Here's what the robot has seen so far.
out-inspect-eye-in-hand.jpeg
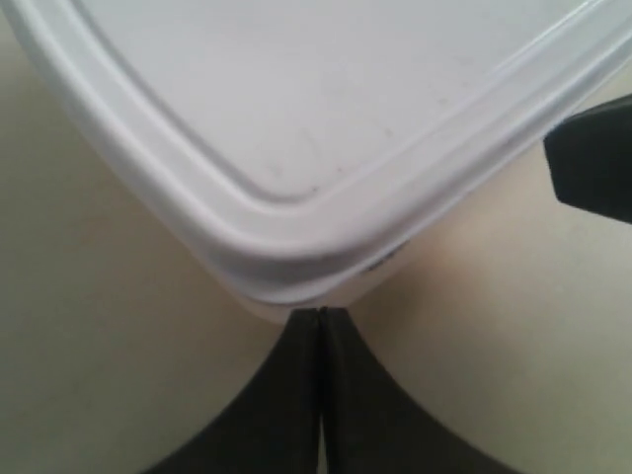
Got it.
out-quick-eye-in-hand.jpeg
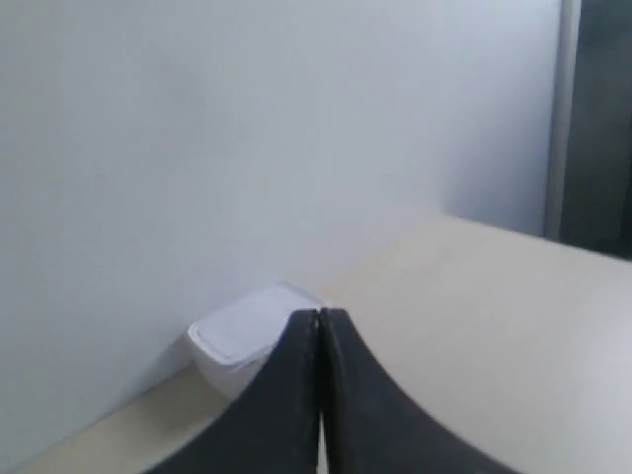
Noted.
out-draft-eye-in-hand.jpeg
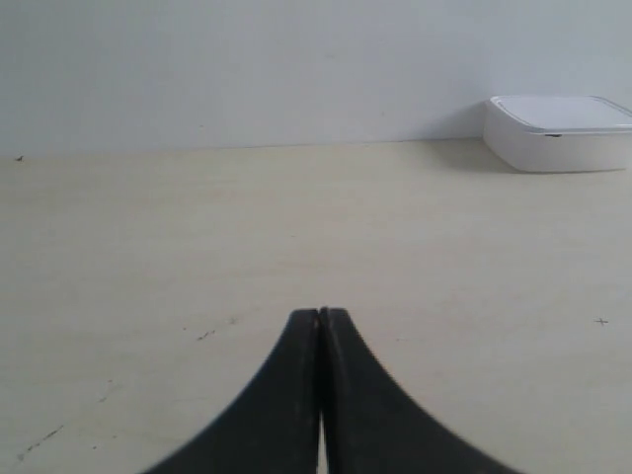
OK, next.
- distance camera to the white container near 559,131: 59.2 cm
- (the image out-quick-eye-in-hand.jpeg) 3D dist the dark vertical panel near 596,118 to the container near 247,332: 154.7 cm
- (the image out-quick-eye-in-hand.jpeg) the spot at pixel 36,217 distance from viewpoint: 52.1 cm
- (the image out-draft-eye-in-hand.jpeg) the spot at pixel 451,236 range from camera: 48.7 cm
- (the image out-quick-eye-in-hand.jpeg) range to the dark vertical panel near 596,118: 168.4 cm
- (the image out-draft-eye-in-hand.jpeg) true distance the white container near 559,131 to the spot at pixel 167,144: 49.5 cm
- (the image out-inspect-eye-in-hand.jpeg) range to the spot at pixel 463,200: 17.0 cm
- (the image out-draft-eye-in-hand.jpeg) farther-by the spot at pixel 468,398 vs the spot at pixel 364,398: 24.3 cm
